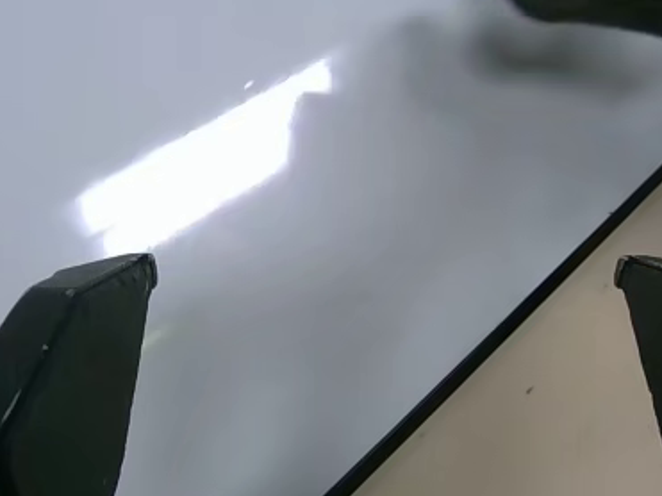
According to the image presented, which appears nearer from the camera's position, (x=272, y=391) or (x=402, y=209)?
(x=272, y=391)

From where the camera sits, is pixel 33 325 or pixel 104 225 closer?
pixel 33 325

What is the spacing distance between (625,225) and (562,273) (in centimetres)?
3.6

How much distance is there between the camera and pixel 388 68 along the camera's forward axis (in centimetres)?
20.7

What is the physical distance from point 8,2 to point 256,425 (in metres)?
0.12

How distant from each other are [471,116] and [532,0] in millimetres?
42

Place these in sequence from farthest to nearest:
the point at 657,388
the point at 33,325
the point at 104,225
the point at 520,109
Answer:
the point at 520,109, the point at 104,225, the point at 657,388, the point at 33,325

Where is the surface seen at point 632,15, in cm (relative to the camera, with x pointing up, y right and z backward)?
(6.1, 7.9, -18.2)

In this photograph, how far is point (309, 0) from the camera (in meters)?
0.20

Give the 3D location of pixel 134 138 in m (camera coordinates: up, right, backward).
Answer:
(0.027, -0.047, -0.170)

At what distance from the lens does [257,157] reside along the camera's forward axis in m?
0.18

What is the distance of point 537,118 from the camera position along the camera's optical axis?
22.7 cm

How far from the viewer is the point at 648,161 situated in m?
0.24

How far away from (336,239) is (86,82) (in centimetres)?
7.3

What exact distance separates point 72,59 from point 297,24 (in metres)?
0.06

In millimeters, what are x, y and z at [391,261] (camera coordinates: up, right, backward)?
(-4, 16, -193)

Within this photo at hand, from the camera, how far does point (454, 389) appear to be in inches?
7.62

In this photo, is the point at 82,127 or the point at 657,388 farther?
the point at 82,127

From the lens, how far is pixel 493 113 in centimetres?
22.0

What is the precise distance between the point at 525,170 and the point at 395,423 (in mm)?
90

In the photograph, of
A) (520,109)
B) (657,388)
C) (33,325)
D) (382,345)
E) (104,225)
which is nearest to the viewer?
(33,325)

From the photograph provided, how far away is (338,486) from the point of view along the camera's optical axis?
0.572 feet

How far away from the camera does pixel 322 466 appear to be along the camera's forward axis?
17.4 centimetres
